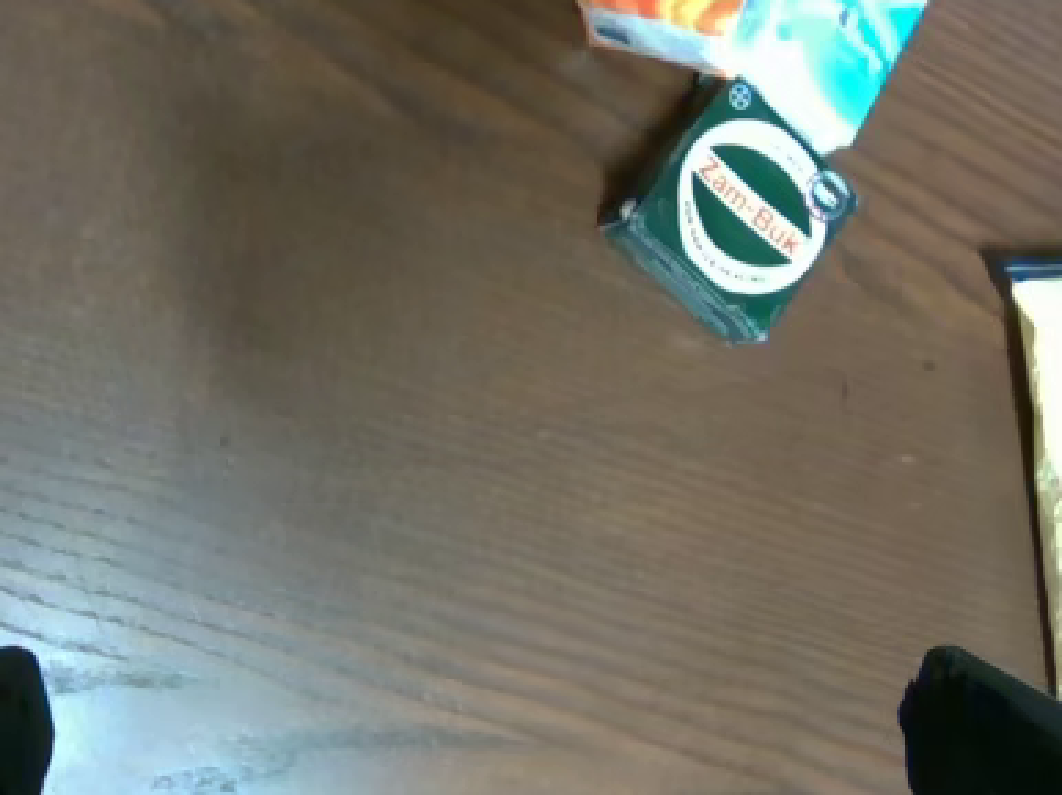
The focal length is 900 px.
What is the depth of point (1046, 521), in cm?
34.5
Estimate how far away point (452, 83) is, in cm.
28.4
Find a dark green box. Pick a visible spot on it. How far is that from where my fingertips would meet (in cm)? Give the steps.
Where the fingertips would meet: at (460, 700), depth: about 9.5 cm
Dark green box: at (727, 226), depth: about 28.5 cm
Ahead = object depth - fingertip depth = 28.5 - 9.5 = 19.0 cm
Right of the fingertips: about 8.3 cm
Down from the fingertips: about -8.4 cm
Distance = sqrt(ahead^2 + right^2 + down^2) = sqrt(19.0^2 + 8.3^2 + (-8.4)^2) = 22.4 cm
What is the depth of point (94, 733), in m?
0.26
